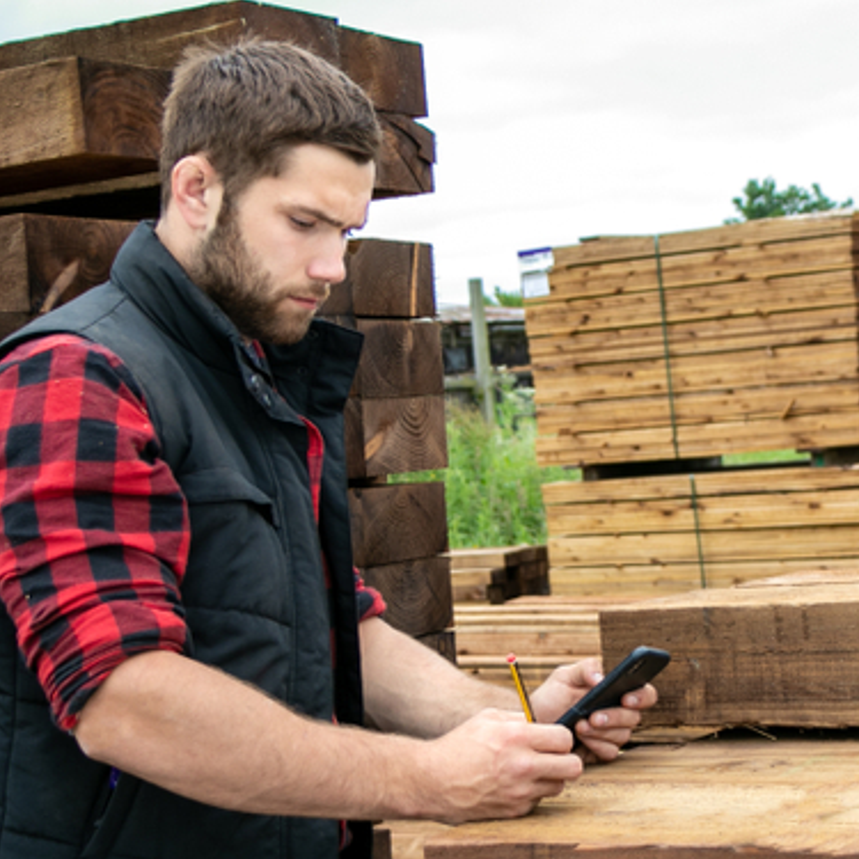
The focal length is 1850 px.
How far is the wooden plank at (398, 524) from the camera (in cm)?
367.2
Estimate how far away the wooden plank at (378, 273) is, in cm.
363.3
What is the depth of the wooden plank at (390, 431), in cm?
368.4
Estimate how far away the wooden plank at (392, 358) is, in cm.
368.6
